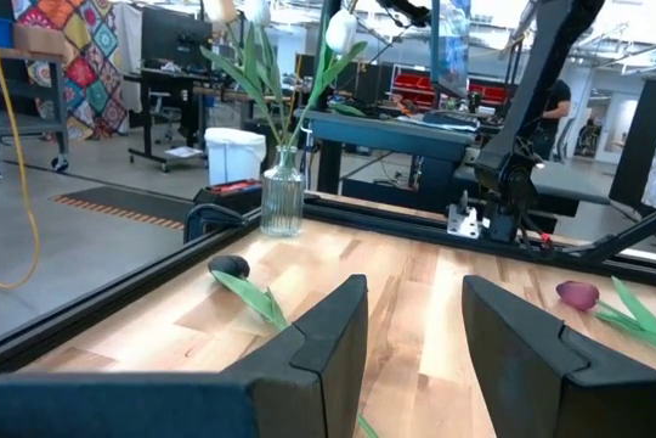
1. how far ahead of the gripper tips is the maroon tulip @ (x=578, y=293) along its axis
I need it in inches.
Around 12.7in to go.
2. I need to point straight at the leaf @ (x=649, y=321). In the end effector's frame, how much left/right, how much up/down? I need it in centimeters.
You'd move 28.1cm right and 19.1cm down.
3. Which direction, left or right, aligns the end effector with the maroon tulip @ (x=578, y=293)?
Looks like right.
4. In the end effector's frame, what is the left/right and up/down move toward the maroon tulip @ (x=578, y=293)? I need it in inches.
The gripper should go 9.0in right and 7.4in down.
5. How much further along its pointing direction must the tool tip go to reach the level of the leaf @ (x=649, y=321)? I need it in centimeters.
Still 26.7cm.
